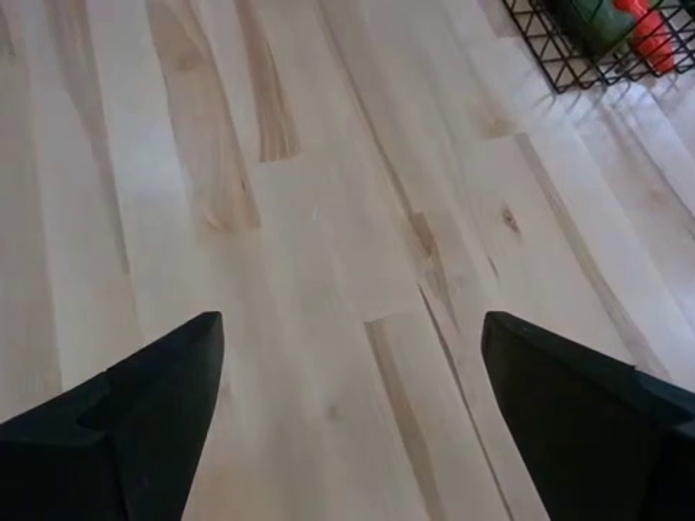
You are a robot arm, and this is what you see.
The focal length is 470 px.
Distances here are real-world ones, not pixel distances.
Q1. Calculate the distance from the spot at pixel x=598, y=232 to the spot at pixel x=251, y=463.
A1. 0.286 metres.

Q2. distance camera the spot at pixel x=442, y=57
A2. 0.394 metres.

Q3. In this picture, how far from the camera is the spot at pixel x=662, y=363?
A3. 0.320 metres.

